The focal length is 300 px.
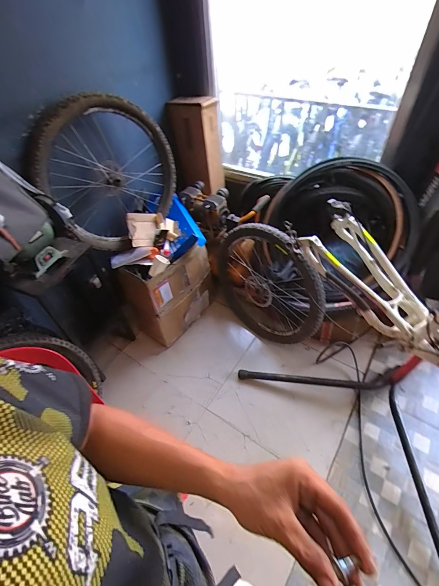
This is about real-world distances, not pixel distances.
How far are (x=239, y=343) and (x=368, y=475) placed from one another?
2.707 ft

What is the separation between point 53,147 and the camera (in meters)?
1.074

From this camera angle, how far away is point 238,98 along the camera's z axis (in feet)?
5.743

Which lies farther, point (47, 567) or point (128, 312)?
point (128, 312)

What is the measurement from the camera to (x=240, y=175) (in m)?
1.749

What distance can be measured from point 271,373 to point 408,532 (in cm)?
76.6

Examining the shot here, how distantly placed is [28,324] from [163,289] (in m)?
0.566

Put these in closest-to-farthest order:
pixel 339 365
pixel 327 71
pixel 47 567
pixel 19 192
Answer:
pixel 47 567 → pixel 19 192 → pixel 339 365 → pixel 327 71

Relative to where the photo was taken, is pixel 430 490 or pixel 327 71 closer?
pixel 430 490

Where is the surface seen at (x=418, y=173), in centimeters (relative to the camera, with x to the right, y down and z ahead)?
(84.1, -50.7, 127.2)

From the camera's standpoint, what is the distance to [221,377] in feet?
4.965

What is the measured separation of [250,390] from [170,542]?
107.6 cm

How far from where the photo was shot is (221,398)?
145.6 centimetres

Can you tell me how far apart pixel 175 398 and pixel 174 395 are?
1.5 centimetres

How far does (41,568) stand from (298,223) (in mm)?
1557

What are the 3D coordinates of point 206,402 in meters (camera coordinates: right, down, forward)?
(-0.064, 0.526, 1.448)

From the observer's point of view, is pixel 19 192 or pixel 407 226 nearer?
pixel 19 192

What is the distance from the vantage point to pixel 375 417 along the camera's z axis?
1.347 meters

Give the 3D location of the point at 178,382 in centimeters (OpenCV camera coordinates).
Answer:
(-20.7, 45.0, 151.3)

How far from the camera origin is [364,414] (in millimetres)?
1368

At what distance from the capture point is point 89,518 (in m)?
0.257

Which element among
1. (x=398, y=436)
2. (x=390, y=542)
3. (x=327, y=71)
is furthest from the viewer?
(x=327, y=71)

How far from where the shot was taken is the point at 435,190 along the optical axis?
123.8 centimetres
